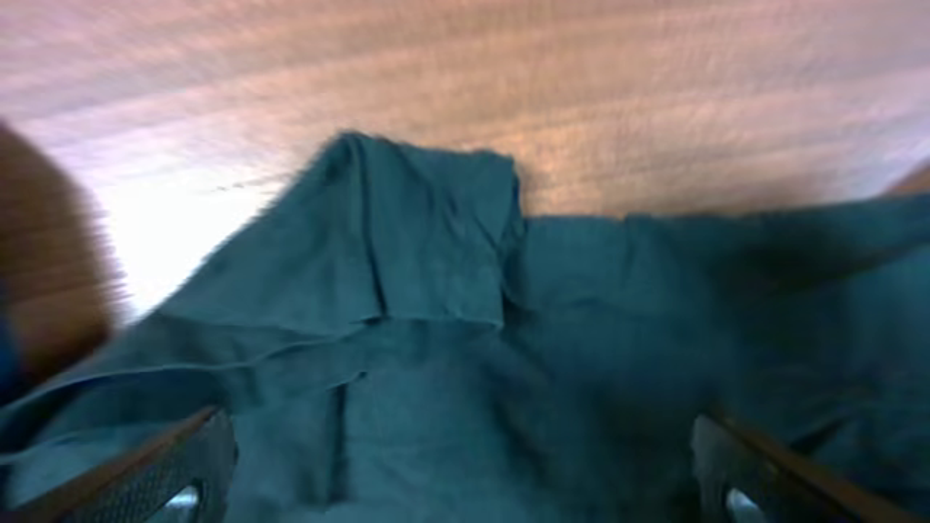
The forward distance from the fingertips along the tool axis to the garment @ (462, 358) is 0.091 meters.
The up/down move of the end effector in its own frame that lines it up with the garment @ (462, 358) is 0.052 meters down.
